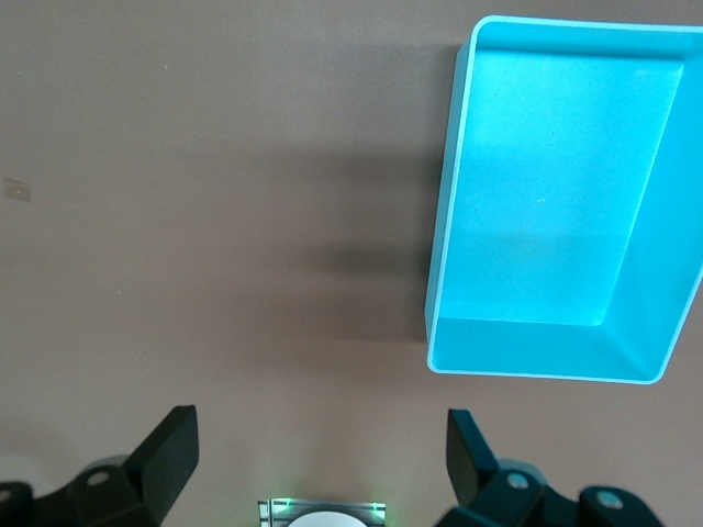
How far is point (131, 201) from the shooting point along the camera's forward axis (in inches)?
18.96

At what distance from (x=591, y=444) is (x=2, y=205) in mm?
815

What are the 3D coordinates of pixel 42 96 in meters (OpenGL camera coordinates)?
(-0.328, 0.178, -0.442)

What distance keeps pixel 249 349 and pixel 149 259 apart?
0.165 meters

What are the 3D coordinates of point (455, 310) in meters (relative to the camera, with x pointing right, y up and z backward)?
(0.124, -0.055, -0.522)

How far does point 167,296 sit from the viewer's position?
524 millimetres

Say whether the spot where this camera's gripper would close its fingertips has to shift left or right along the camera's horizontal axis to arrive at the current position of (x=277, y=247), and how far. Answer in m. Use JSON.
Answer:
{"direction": "left", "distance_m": 0.079}

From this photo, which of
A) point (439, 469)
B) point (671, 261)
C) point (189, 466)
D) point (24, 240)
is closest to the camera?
point (189, 466)

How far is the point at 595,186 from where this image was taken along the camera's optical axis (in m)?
0.462

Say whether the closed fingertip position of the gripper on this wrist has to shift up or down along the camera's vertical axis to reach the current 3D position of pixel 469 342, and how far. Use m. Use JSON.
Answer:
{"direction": "down", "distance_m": 0.027}

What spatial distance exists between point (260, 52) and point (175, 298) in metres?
0.303

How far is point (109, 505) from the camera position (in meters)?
0.097

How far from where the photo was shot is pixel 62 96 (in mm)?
442

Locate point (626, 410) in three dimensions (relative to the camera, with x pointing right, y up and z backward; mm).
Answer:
(370, -197, -572)

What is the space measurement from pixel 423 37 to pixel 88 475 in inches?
17.16

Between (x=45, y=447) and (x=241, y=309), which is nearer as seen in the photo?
(x=241, y=309)

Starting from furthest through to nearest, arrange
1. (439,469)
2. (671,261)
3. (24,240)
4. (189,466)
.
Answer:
(439,469) > (24,240) > (671,261) > (189,466)

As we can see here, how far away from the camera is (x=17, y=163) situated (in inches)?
18.46

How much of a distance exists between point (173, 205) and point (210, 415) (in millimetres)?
298

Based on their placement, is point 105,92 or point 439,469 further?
point 439,469

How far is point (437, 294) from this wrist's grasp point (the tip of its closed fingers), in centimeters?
26.2

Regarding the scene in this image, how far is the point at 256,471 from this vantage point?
628mm

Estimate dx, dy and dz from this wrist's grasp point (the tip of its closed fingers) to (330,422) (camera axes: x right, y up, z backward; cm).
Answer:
(-2.3, -15.9, -42.6)

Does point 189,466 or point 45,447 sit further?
point 45,447

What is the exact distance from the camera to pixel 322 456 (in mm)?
614

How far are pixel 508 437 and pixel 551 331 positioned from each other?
0.604 ft

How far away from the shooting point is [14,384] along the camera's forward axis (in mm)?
580
